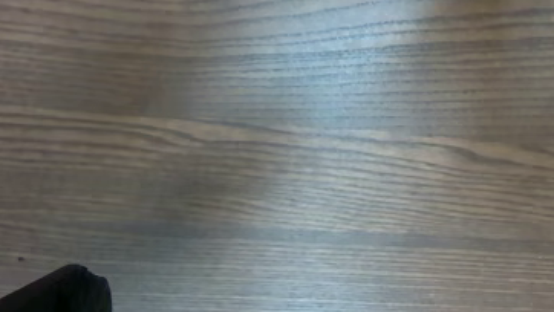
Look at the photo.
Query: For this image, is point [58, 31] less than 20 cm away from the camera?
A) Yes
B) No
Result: B) No
